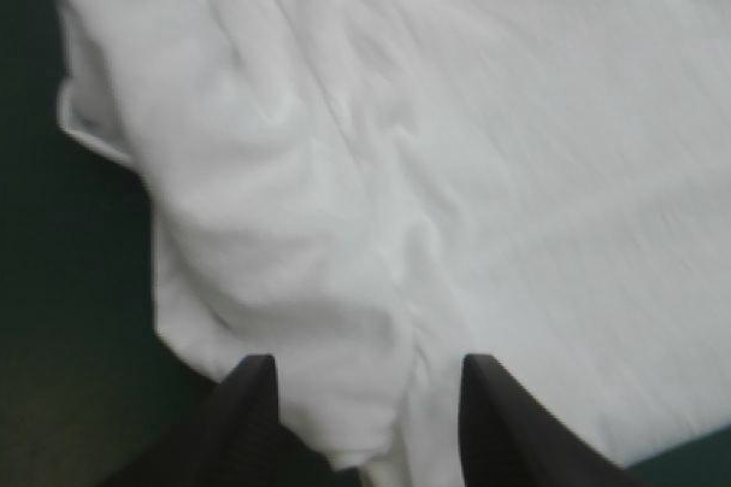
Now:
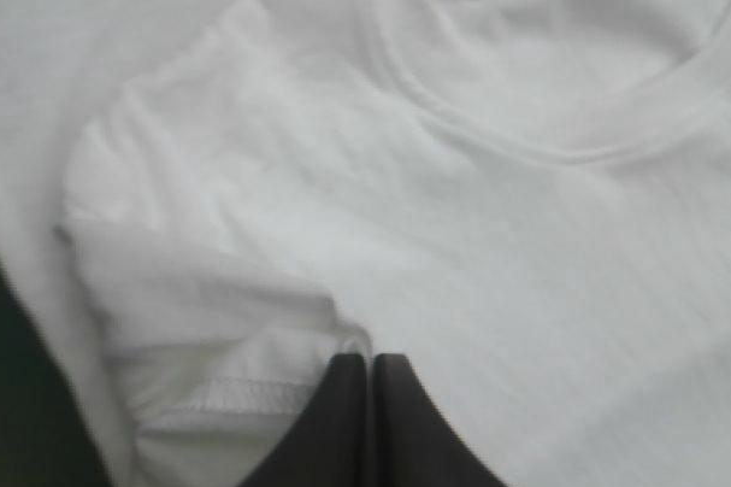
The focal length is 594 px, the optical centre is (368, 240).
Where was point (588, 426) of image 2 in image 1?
[634, 203]
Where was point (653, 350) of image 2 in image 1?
[707, 153]
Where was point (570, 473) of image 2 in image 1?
[611, 238]
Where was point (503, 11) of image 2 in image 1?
out of view
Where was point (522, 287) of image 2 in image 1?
[591, 77]
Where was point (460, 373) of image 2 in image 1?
[525, 135]
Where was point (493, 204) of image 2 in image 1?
[575, 4]
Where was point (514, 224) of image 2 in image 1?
[592, 24]
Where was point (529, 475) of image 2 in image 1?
[573, 230]
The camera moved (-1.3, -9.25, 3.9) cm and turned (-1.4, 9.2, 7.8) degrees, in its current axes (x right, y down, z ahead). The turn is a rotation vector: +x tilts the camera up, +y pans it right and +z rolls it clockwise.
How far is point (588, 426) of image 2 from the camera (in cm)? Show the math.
In image 1: (634, 203)
Lens distortion: small
With the camera's turn undone = (634, 203) rotated by (1.4, -9.2, -7.8) degrees = (519, 163)
Disparity in y = 163 - 426 = -263 px
Pixels from centre = 163 - 240 = -77 px
Depth = (focal length * move down - pixels from centre * move ahead) / disparity = (594 * (-9.25) - (-77) * 3.9) / (-263) = (-5494.5 - (-300.3)) / (-263) = -5194.2 / (-263) = 19.7 cm
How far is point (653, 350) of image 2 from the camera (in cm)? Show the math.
In image 1: (707, 153)
Lens distortion: small
With the camera's turn undone = (707, 153) rotated by (1.4, -9.2, -7.8) degrees = (577, 109)
Disparity in y = 109 - 350 = -241 px
Pixels from centre = 109 - 240 = -131 px
Depth = (focal length * move down - pixels from centre * move ahead) / disparity = (594 * (-9.25) - (-131) * 3.9) / (-241) = (-5494.5 - (-510.9)) / (-241) = -4983.6 / (-241) = 20.7 cm
